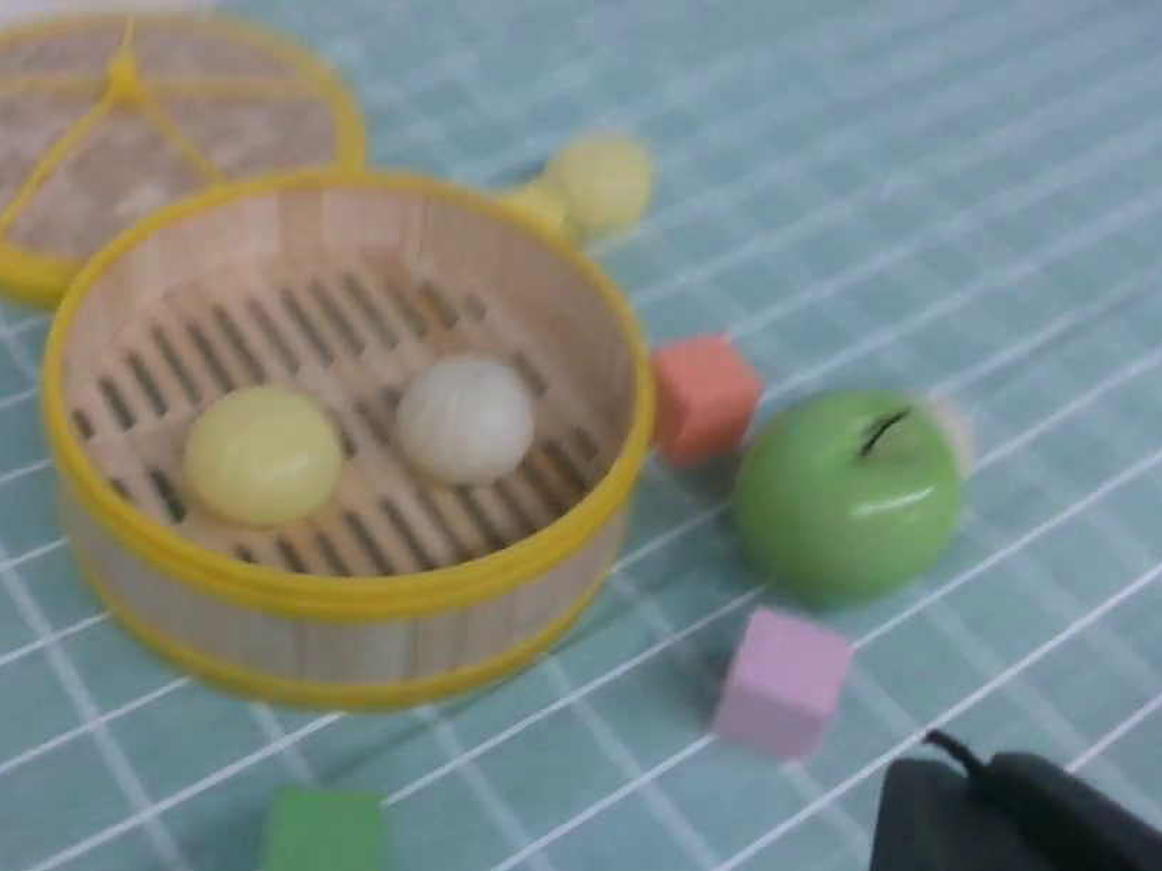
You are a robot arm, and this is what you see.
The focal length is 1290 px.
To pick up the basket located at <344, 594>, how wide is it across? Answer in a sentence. For the basket located at <344, 594>, the width is 20.0 cm.
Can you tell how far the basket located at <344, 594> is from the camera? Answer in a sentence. The basket located at <344, 594> sits 39.2 cm from the camera.
